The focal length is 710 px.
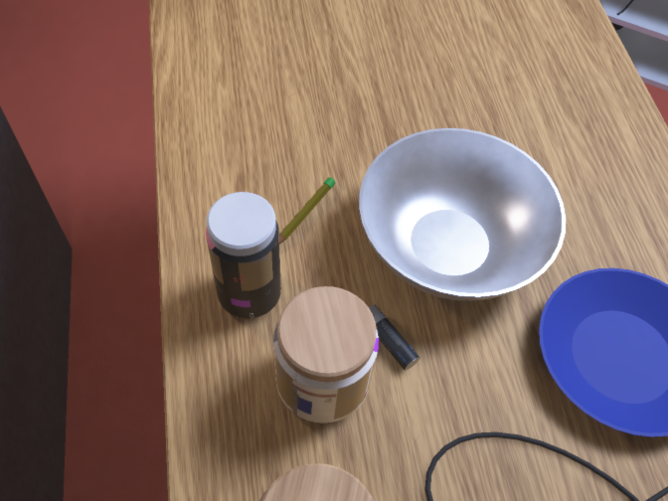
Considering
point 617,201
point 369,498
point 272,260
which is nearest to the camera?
point 369,498

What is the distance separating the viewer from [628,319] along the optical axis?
26.96 inches

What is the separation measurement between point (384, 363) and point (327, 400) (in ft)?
0.333

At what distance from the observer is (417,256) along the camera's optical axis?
2.334 ft

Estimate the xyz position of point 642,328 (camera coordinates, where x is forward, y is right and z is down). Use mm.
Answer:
(681, 291, 74)

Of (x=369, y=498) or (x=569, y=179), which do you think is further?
(x=569, y=179)

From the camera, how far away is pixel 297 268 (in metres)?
0.702

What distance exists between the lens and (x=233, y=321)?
0.668 m

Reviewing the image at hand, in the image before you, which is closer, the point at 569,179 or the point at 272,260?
the point at 272,260

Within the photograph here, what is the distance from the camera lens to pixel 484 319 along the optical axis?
0.682 metres

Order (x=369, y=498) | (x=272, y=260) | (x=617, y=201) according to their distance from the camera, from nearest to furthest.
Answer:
(x=369, y=498) < (x=272, y=260) < (x=617, y=201)

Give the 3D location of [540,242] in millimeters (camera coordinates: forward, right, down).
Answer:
(688, 198, -8)

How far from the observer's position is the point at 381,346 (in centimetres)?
66.2

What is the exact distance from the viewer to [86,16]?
84.14 inches

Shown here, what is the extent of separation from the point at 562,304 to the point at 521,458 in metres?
0.152

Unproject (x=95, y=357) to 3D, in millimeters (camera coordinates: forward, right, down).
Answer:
(1558, -526, 236)

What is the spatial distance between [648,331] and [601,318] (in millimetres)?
44

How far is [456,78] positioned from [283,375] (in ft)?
1.501

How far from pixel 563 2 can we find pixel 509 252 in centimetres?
41.3

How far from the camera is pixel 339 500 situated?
18.53 inches

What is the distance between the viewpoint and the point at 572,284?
0.682m

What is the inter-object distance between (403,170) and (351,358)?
0.256m
